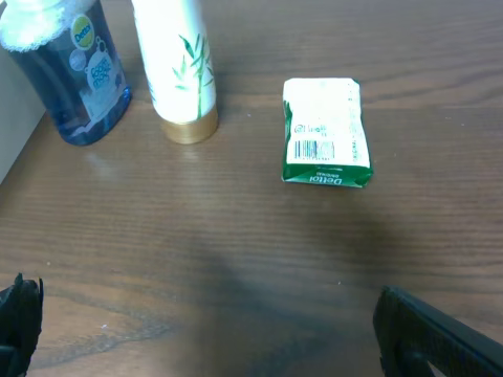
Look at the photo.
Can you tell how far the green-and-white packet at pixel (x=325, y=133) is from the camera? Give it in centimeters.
about 23.1 cm

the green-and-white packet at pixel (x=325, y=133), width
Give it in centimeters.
about 5.3 cm

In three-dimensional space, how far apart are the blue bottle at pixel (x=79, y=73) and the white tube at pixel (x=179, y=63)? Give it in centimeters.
about 7.8 cm

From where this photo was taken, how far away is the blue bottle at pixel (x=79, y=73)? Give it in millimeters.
about 243 mm

